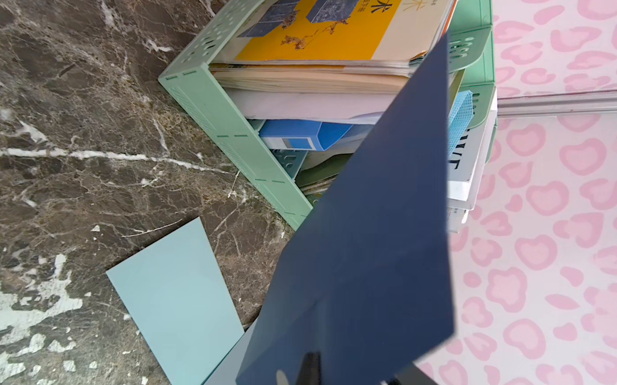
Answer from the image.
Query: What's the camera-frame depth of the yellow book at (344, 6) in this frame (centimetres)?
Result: 32.7
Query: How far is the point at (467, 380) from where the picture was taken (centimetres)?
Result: 63.2
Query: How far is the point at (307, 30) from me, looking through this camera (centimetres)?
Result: 32.6
